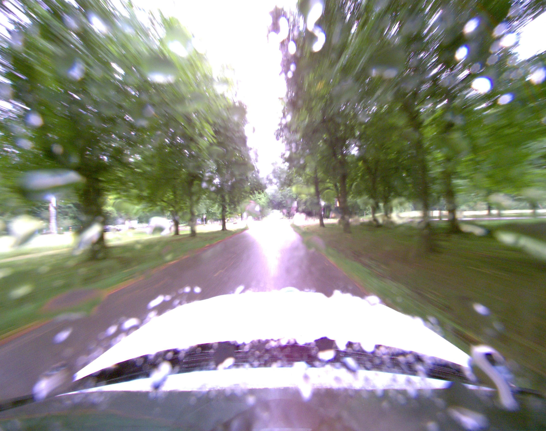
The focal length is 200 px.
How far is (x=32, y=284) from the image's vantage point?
546 centimetres

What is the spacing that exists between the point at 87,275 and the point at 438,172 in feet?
62.7

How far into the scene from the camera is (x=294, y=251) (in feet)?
28.3

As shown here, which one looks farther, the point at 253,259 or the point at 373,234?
the point at 373,234

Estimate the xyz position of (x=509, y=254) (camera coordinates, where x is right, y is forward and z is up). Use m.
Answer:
(7.99, 7.02, -1.35)

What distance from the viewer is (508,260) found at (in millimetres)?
6171

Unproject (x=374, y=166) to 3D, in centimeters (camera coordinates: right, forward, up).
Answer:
(1086, 2286, 533)

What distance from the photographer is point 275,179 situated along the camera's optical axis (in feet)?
76.8

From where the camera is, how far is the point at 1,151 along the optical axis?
31.2 ft

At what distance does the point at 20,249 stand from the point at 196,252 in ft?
49.2

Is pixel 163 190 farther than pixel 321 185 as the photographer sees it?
No

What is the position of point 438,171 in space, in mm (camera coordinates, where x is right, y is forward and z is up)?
(11090, 14029, 2893)

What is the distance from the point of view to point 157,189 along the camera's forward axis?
15662 millimetres

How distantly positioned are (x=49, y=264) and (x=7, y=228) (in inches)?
2622

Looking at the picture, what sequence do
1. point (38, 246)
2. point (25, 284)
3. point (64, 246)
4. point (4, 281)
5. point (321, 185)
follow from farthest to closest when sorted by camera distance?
point (321, 185) > point (64, 246) > point (38, 246) > point (4, 281) > point (25, 284)

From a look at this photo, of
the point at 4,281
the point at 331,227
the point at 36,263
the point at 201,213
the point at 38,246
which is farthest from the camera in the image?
the point at 201,213

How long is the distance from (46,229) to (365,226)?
89869 millimetres

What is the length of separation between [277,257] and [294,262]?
0.98 m

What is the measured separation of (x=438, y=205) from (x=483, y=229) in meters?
5.15

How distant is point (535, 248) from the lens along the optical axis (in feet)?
24.1

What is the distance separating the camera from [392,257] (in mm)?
7891

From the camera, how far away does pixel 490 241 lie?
29.8 ft

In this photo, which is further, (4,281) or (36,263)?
(36,263)
